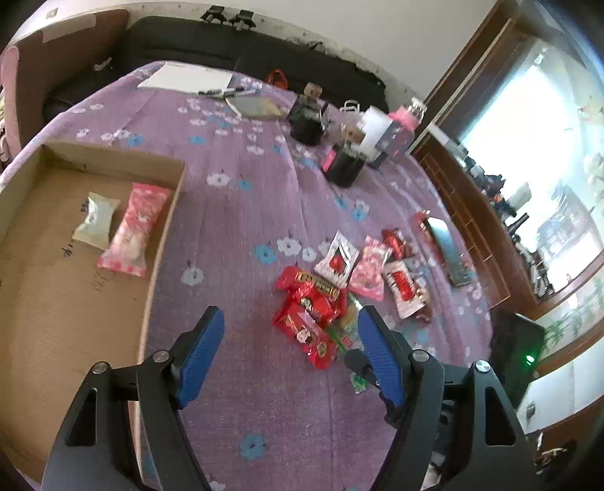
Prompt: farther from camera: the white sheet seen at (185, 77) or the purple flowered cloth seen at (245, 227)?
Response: the white sheet

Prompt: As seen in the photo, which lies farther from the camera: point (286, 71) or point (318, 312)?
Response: point (286, 71)

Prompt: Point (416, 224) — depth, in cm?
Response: around 39.6 cm

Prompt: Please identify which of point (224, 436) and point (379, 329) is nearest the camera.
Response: point (379, 329)

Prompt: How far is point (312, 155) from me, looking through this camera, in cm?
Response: around 36.7 cm

